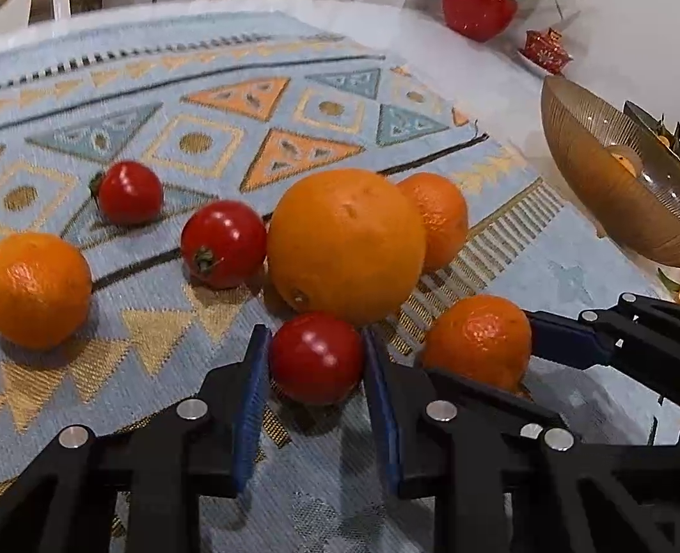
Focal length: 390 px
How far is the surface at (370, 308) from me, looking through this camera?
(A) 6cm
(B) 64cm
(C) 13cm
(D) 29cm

C

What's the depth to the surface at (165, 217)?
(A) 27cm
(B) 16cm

B

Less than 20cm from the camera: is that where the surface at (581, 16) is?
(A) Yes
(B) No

B

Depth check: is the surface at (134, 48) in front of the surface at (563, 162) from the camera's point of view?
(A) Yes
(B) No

A

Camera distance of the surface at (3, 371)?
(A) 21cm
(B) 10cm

B

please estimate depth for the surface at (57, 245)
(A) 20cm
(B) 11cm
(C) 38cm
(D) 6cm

B

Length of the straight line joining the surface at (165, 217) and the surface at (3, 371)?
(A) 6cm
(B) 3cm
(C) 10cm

C

